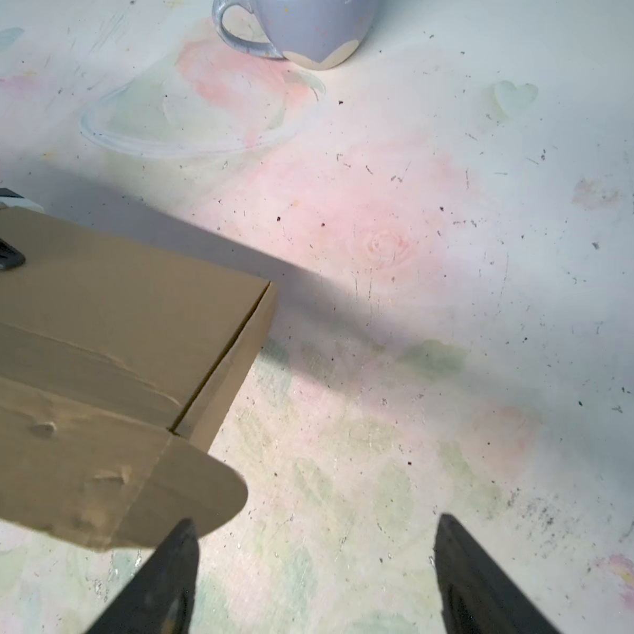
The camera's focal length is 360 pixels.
### Fingertips to the box at (x=33, y=392), what's the distance?
113 millimeters.

### Left/right offset of the cup at (x=314, y=31) with respect to the end effector?
Right by 7 millimeters.

### Along the approach vector, what's the offset from the TCP to the cup at (x=314, y=31)?
300 millimeters.

